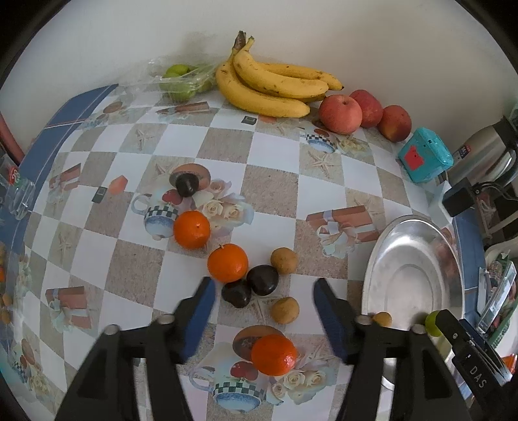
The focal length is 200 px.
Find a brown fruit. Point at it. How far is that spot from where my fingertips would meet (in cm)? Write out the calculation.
Where the fingertips would meet: pixel (261, 279), depth ≈ 13.1 cm
Brown fruit: pixel (285, 310), depth ≈ 16.5 cm
Forward = object depth − fingertip depth = 16.5 − 13.1 = 3.4 cm
Right of the fingertips ≈ 2.0 cm
Down from the fingertips ≈ 3.8 cm
Total distance = √(forward² + right² + down²) = √(3.4² + 2.0² + 3.8²) = 5.5 cm
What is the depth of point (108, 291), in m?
0.162
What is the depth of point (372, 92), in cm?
31.3
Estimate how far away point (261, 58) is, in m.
0.293
